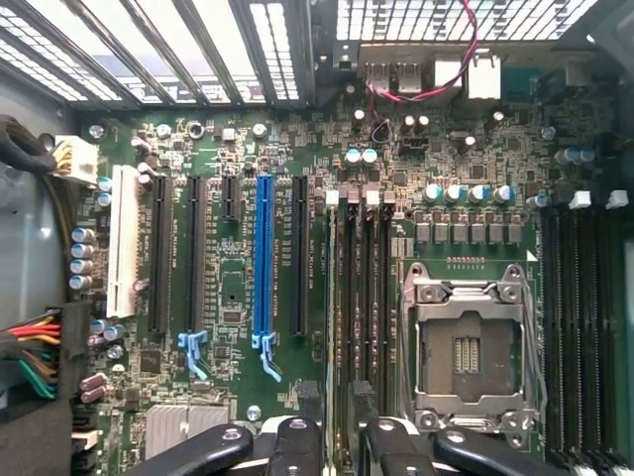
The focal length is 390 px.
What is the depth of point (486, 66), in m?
0.203
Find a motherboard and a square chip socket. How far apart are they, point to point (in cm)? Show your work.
Motherboard: at (355, 240), depth ~ 22.6 cm
Square chip socket: at (476, 352), depth ~ 22.1 cm
Gap in the image plane ~ 9.4 cm
Depth gap = 22.6 - 22.1 = 0.5 cm
Distance = sqrt(gap in the image plane**2 + depth gap**2) = sqrt(9.4**2 + 0.5**2) = 9.4 cm
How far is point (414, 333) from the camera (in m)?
0.222
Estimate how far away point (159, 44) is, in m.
0.168
